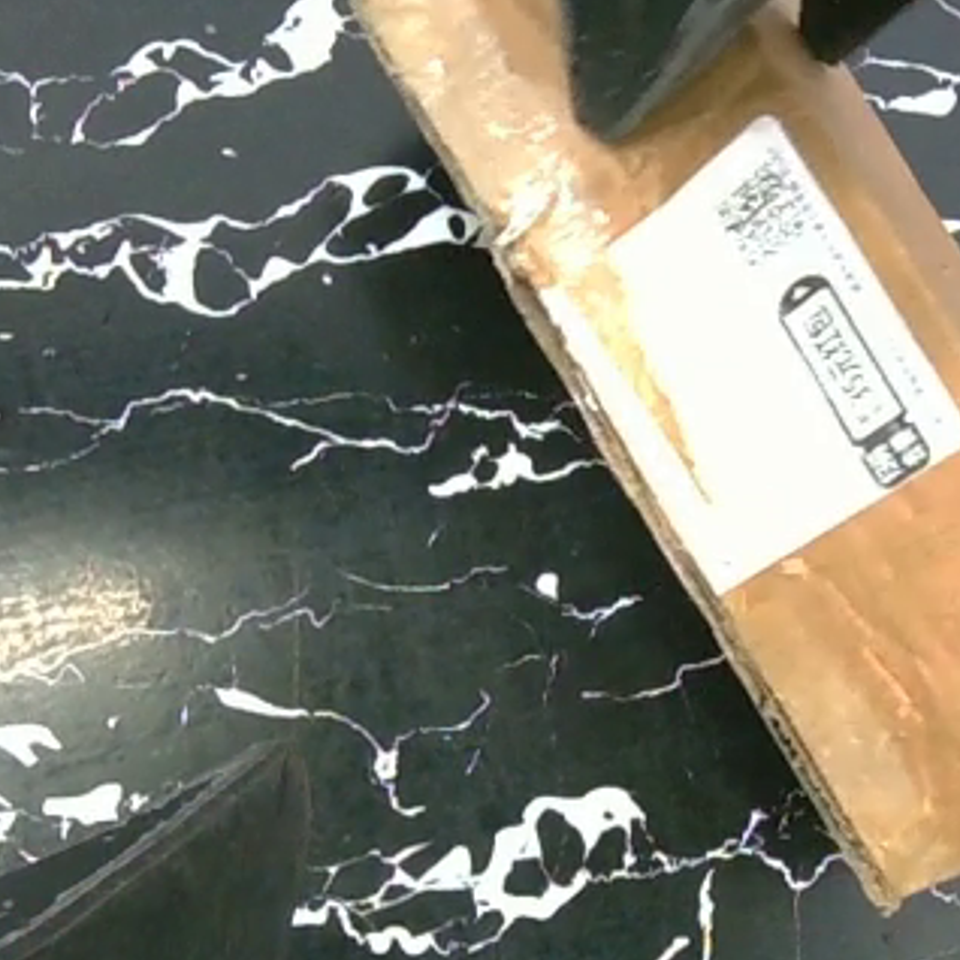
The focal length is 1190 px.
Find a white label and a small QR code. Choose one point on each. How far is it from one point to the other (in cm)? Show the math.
White label: at (804, 393), depth ≈ 23.8 cm
Small QR code: at (762, 212), depth ≈ 23.6 cm
Difference across the image ≈ 3.7 cm
Depth difference = 23.8 - 23.6 = 0.2 cm
Total distance = √(difference across the image² + depth difference²) = √(3.7² + 0.2²) = 3.7 cm
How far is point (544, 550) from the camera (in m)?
0.289
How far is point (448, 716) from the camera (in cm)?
27.0
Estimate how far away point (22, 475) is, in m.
0.252
